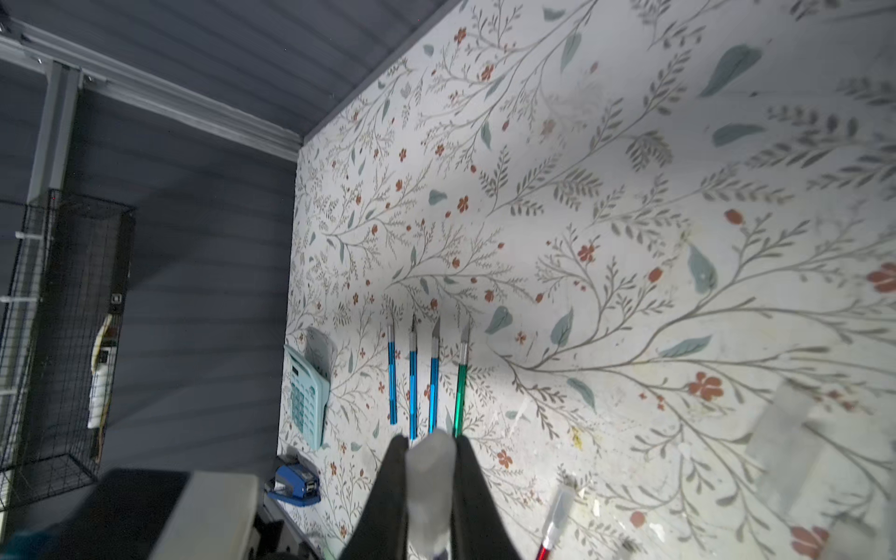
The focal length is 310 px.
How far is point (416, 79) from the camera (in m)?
0.430
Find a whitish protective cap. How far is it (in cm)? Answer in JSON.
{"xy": [428, 475], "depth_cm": 8.0}
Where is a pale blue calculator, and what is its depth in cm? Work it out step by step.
Location: (305, 388)
Opposite edges: (306, 359), (314, 450)
Span in the image = √((314 − 306)² + (450 − 359)²) = 91 px
Real span ≈ 14.6 cm
Depth = focal length × real span ÷ span in the image = 310 × 14.6 ÷ 91 = 49.7 cm
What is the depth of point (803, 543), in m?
0.157
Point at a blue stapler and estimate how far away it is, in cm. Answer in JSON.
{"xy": [296, 482], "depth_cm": 52.1}
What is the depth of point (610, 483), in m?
0.220
